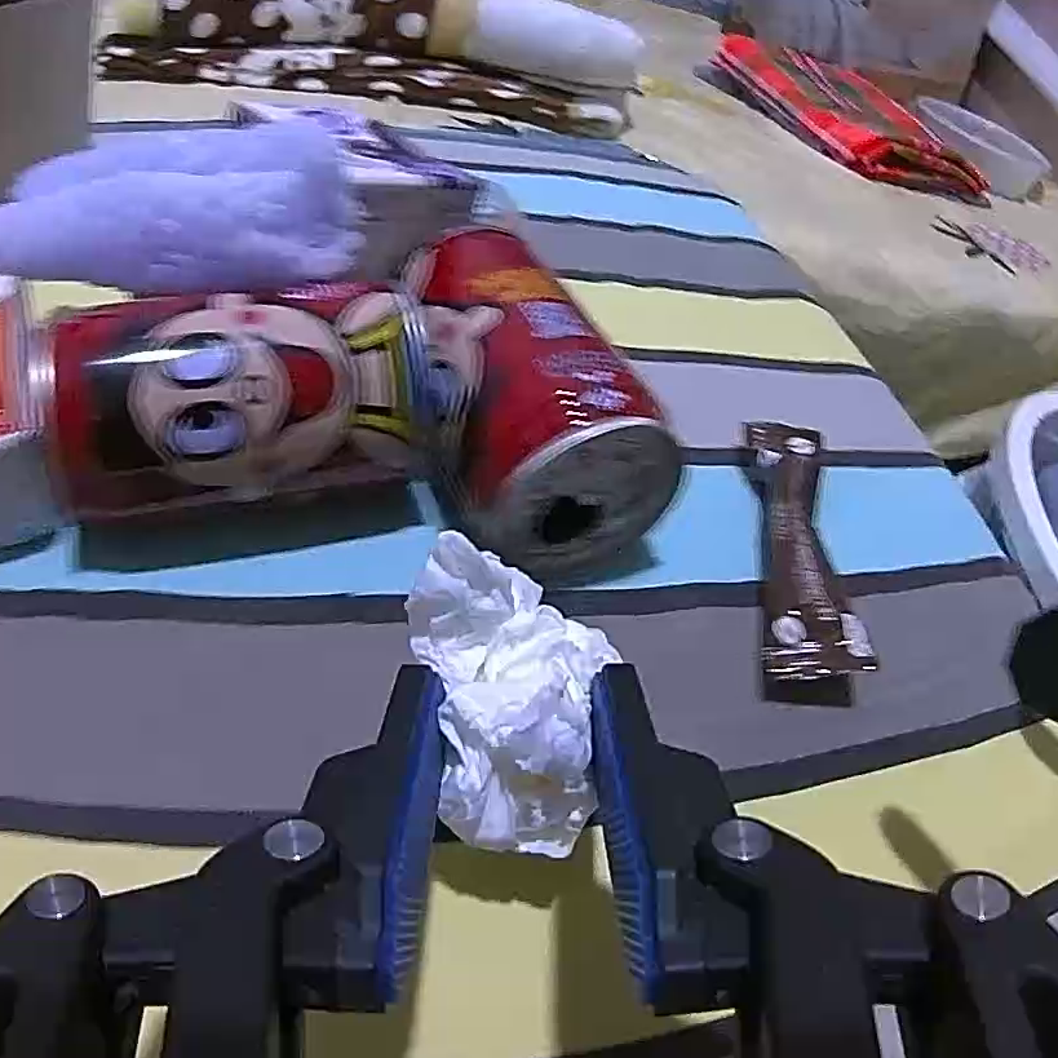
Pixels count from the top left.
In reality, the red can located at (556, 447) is 5 centimeters wide.
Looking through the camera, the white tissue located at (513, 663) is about 12 centimeters away.
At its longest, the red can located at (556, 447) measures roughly 9 centimeters.
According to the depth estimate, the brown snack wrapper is 18 centimeters from the camera.
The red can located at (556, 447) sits 16 centimeters from the camera.
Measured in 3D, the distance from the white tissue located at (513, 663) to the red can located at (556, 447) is 5 centimeters.
